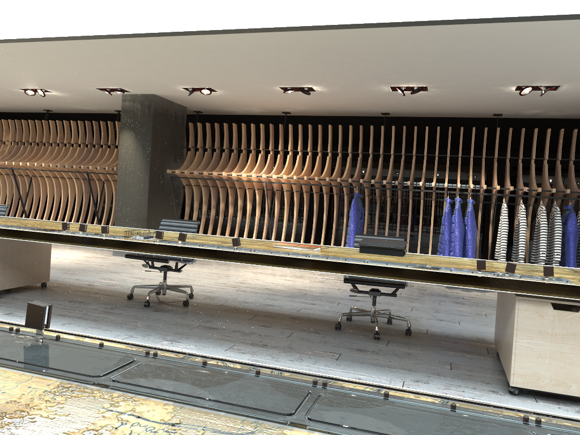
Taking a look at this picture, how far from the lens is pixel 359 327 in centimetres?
468

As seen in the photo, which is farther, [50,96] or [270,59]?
[50,96]

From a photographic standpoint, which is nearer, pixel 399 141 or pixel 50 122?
pixel 50 122

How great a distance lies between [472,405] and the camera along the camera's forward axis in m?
1.03

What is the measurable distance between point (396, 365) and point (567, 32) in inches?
129

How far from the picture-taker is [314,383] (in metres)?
1.06

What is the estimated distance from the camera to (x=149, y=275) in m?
6.84

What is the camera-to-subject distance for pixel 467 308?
5.96m

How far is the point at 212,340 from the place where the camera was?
3.97 m

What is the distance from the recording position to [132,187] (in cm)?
853

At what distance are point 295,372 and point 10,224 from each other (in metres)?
4.46

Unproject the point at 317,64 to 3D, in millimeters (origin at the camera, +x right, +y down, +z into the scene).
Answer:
(326, -1716, 5960)

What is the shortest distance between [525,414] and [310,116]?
9.64 meters

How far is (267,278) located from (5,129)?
7580 millimetres

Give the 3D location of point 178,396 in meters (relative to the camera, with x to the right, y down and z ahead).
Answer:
(-0.21, 0.36, 0.96)

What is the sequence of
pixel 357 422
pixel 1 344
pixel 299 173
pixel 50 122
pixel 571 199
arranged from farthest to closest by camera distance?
pixel 50 122
pixel 299 173
pixel 571 199
pixel 1 344
pixel 357 422

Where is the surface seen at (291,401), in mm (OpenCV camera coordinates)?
(3, 368, 957)

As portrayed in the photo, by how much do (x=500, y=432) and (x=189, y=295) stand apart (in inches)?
191

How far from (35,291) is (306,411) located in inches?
206

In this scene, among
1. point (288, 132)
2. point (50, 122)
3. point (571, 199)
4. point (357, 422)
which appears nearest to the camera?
point (357, 422)

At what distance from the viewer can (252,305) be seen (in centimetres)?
534

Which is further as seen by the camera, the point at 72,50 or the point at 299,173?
the point at 299,173

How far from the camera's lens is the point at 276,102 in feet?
27.9
